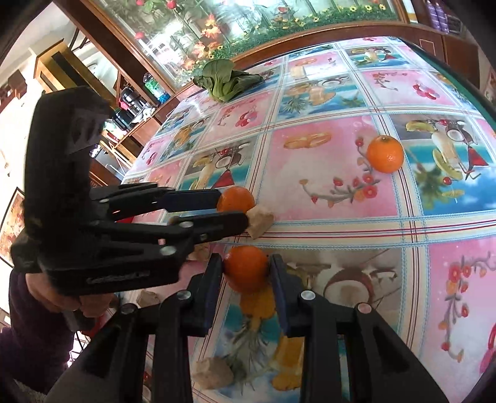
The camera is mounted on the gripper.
1. check: width of the beige chunk < 6 cm? (yes/no)
Yes
2. Of the two, the beige chunk and the leafy green vegetable, which is closest to the camera?
The beige chunk
3. The beige chunk seen at [259, 221] is how far from the leafy green vegetable seen at [228, 80]? No need to be exact.
35 cm
